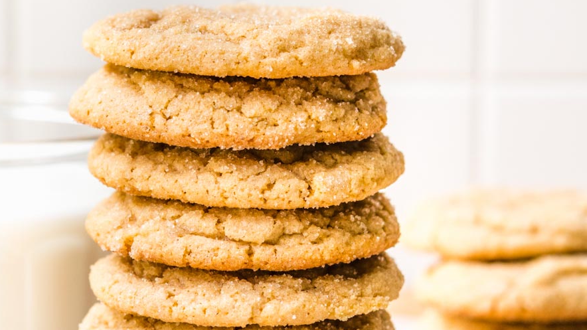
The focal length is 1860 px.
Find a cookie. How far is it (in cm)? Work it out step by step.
Position in the image: (246, 41)
Edge pixels: (83, 36), (403, 44)
Size in the image = √((403 − 83)² + (44 − 36)²) = 320 px
True size ≈ 7.2 cm
Distance = focal length × true size ÷ size in the image = 1860 × 7.2 ÷ 320 = 41.9 cm
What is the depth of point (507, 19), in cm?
65.0
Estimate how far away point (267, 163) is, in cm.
42.1
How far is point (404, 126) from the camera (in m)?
0.66
